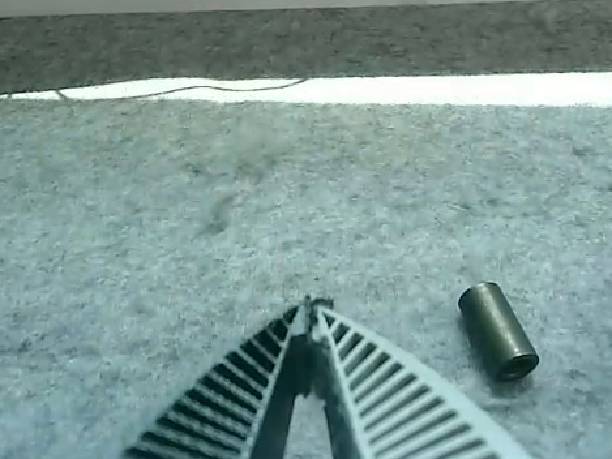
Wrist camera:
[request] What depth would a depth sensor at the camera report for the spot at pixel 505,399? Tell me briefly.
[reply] Roughly 0.209 meters from the viewpoint.
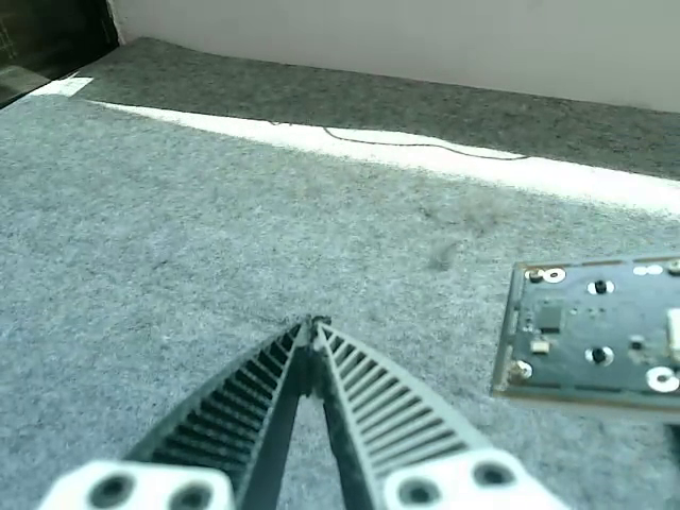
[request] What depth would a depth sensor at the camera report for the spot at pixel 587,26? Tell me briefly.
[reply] Roughly 0.370 meters from the viewpoint.
